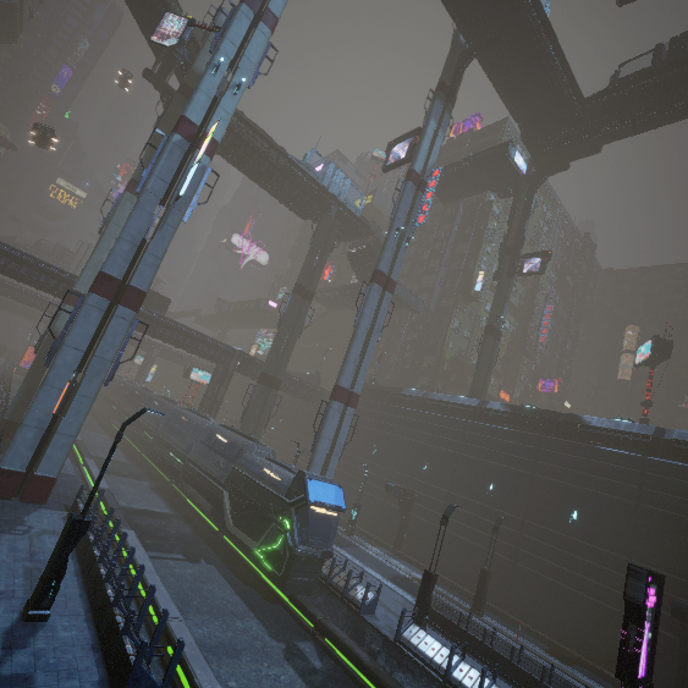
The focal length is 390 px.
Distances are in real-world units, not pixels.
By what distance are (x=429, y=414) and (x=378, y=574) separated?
15714 millimetres

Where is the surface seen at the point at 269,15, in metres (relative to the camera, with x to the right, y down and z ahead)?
(-4.34, -18.92, 22.28)

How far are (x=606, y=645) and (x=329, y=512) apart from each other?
1796cm

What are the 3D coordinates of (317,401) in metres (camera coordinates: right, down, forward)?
(-3.45, 7.10, 48.34)

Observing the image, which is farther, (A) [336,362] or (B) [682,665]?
(A) [336,362]

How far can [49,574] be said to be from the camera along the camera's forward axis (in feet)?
31.2

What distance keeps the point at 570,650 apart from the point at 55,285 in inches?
1698

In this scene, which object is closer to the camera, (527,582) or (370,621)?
(370,621)

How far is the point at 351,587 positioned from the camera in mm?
18510

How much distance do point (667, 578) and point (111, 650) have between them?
26.7m

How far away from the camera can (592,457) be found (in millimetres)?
26457

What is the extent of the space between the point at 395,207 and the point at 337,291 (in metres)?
27.5

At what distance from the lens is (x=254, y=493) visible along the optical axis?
67.6ft

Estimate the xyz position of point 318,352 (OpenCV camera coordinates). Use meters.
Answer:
(-4.88, 1.55, 71.66)

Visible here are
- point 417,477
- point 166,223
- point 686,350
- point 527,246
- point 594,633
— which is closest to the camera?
point 166,223

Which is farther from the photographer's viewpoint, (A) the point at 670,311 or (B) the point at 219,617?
(A) the point at 670,311

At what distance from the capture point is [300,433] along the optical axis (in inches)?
1928

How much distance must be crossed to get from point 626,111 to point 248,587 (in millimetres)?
45869

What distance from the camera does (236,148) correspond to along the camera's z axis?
116ft

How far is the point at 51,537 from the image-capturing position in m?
13.8

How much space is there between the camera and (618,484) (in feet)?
81.6

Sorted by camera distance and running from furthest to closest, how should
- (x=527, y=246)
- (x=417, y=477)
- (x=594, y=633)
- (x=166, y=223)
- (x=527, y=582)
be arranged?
(x=527, y=246)
(x=417, y=477)
(x=527, y=582)
(x=594, y=633)
(x=166, y=223)

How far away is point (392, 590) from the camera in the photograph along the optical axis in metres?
22.0
